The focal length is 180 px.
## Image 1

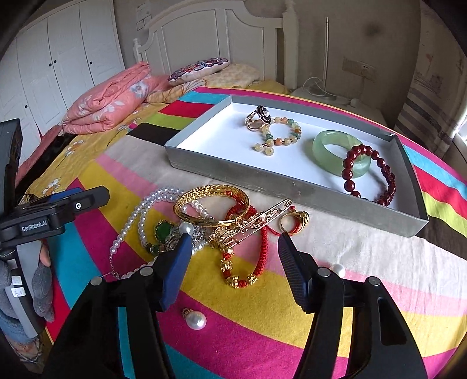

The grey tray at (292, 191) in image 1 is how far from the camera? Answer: approx. 15.0 cm
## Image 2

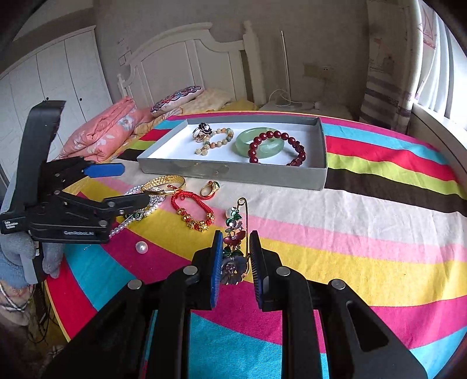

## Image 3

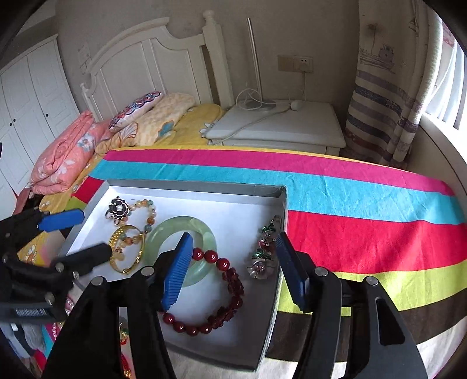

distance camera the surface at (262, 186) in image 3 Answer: approx. 18.5 cm
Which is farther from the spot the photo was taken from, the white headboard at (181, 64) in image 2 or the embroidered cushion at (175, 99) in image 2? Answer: the white headboard
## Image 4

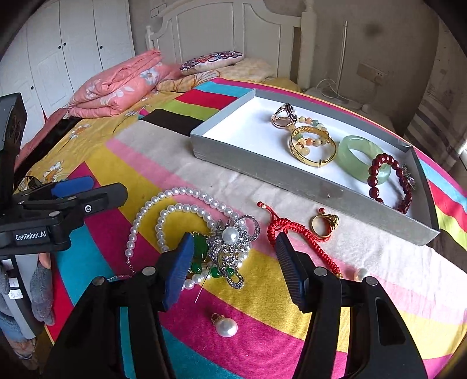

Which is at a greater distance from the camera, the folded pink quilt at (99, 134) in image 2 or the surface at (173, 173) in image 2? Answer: the folded pink quilt at (99, 134) in image 2
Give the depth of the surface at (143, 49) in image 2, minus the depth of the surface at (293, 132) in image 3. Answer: 45.6 cm
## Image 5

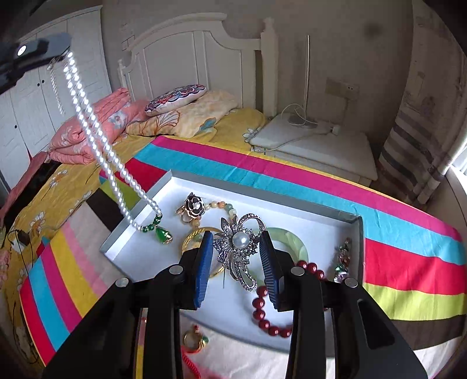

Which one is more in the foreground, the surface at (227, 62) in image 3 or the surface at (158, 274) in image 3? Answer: the surface at (158, 274) in image 3
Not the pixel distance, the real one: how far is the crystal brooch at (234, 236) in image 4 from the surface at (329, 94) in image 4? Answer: approx. 97.0 cm
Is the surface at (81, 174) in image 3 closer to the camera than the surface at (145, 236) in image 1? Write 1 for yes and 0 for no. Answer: 0
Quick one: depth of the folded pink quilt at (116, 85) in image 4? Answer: approx. 67.8 cm
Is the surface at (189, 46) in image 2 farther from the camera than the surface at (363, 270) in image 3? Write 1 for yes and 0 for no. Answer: 1
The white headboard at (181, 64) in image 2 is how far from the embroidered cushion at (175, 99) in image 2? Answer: approx. 44.3 cm
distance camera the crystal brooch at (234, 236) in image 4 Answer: approx. 12.0 cm
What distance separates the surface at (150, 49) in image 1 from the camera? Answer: approx. 113.0 cm
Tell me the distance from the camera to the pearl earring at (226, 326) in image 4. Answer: approx. 8.7 cm
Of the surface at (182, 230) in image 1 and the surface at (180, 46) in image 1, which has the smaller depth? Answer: the surface at (182, 230) in image 1
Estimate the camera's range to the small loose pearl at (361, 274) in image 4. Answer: approx. 10.1 cm
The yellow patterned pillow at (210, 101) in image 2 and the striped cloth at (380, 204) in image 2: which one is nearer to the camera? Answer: the striped cloth
